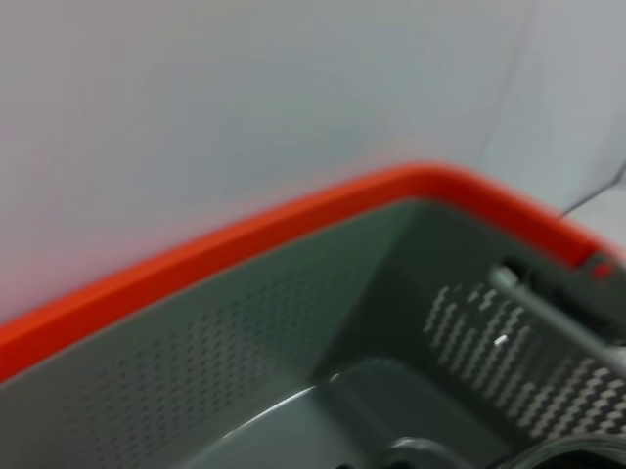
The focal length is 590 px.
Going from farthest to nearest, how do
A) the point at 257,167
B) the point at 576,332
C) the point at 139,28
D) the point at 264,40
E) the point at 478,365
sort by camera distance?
the point at 478,365, the point at 576,332, the point at 257,167, the point at 264,40, the point at 139,28

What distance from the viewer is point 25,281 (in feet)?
0.829

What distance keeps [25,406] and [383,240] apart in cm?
23.2

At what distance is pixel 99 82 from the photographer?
224mm

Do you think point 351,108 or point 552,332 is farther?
point 552,332

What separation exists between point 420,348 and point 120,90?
322 millimetres

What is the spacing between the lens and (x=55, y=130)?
0.223 metres

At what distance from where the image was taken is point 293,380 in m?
0.443

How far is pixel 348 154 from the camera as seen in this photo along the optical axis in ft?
1.129

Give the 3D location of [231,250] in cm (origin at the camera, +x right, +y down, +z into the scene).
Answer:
(-3.8, 0.6, 30.1)

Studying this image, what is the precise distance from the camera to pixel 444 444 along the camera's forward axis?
0.438m

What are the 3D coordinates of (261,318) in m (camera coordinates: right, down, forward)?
(-0.027, 0.048, 0.360)

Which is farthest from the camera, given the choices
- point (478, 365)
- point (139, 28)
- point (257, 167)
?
point (478, 365)

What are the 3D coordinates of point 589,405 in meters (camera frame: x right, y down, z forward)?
(0.179, 0.106, 0.382)

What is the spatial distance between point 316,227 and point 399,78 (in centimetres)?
9.6

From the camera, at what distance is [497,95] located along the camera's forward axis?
0.426 m

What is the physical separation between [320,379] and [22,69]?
0.328 metres

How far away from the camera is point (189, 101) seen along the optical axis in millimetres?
254

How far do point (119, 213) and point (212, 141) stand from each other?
5.3 cm

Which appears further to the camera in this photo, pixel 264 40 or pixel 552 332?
pixel 552 332

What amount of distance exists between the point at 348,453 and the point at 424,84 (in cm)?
25.7

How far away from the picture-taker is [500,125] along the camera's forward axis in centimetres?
45.6

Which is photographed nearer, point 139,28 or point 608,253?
point 139,28
